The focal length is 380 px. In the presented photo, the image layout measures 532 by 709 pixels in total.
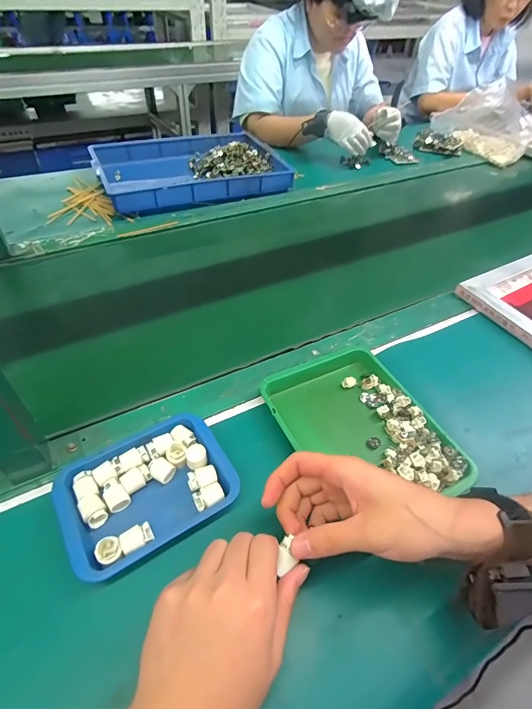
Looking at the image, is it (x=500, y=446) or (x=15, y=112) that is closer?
(x=500, y=446)

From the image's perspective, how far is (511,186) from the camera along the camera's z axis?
114.6 cm

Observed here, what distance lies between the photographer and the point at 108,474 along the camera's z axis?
1.235ft

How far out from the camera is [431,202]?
1.20 metres

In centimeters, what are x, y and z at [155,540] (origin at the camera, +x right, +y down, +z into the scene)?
(-10.1, 16.9, 34.4)

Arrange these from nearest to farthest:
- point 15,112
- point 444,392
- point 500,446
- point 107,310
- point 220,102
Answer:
1. point 500,446
2. point 444,392
3. point 107,310
4. point 15,112
5. point 220,102

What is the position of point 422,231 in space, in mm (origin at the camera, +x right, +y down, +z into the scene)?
(518, -406, 1246)

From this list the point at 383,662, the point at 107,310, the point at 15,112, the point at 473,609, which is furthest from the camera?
the point at 15,112

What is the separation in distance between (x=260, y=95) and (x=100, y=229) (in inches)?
24.97

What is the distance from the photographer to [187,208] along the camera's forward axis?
2.572 ft

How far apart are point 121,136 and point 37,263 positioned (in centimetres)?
141.2

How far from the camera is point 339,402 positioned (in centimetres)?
47.0

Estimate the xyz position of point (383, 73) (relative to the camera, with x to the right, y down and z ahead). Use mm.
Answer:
(722, -1732, 2321)

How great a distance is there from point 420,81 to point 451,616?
1494 mm

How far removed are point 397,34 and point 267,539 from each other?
2.58 m

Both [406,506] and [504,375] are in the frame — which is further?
[504,375]

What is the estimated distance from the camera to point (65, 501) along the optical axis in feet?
1.15

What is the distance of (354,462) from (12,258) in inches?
24.86

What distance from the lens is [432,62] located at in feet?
4.01

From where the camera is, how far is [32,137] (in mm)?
1593

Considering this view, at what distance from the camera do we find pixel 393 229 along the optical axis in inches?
48.69

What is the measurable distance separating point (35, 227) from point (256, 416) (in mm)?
578

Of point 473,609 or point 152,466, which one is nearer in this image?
point 473,609
